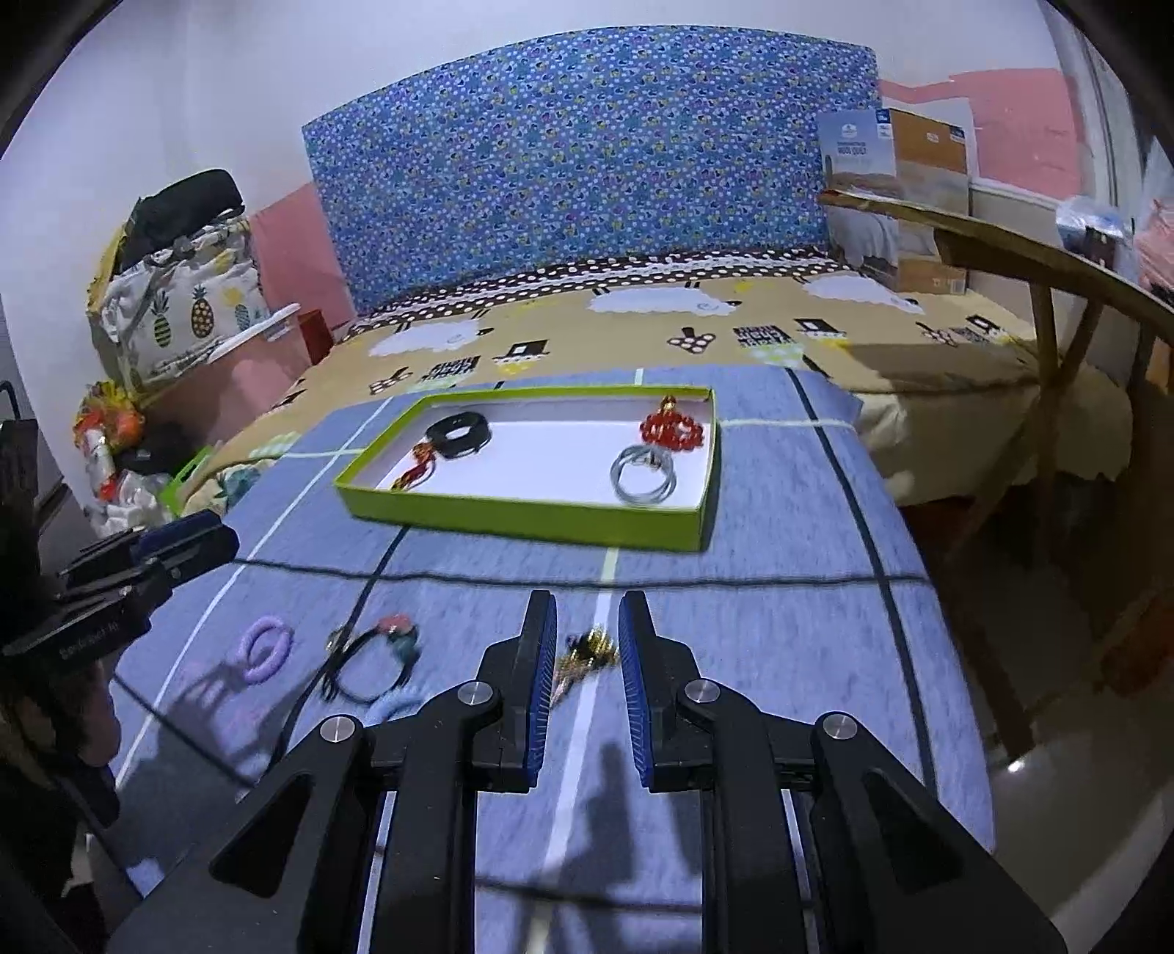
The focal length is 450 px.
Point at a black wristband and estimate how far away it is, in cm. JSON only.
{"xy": [470, 442], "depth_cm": 37.9}
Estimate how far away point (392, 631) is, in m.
0.229
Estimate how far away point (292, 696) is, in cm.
20.3
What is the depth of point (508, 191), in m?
1.177
